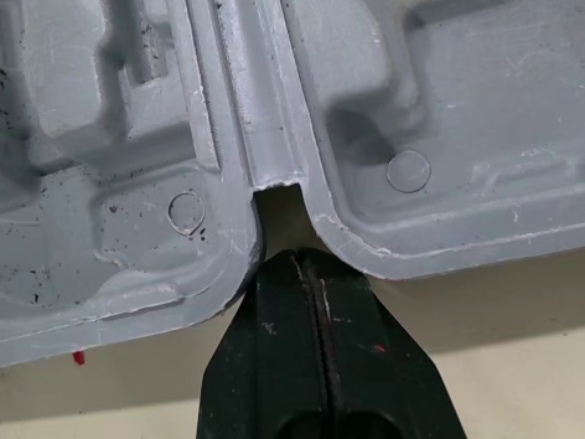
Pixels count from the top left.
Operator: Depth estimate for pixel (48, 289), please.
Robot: approximately 10.3 cm
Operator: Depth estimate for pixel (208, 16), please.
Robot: approximately 8.8 cm
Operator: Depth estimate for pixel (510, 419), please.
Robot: approximately 9.2 cm
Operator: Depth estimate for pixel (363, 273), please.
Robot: approximately 8.3 cm
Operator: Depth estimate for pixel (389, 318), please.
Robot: approximately 7.4 cm
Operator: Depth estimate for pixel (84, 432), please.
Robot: approximately 10.2 cm
